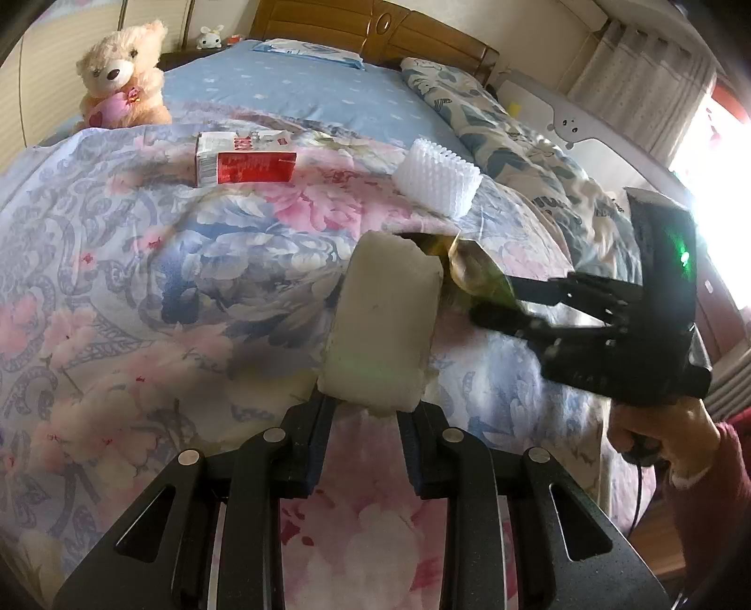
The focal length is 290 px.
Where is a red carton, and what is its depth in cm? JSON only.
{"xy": [244, 162], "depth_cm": 20.0}
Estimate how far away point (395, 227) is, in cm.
23.3
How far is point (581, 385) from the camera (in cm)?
11.3
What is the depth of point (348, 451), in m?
0.122
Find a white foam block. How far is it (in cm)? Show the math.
Location: (385, 324)
Opposite edges: (334, 313), (433, 332)
Size in pixels = sqrt((433 - 334)**2 + (332 - 313)**2) = 101 px
Actual size ~ 2.7 cm
Depth = focal length * actual size / size in pixels = 290 * 2.7 / 101 = 7.8 cm
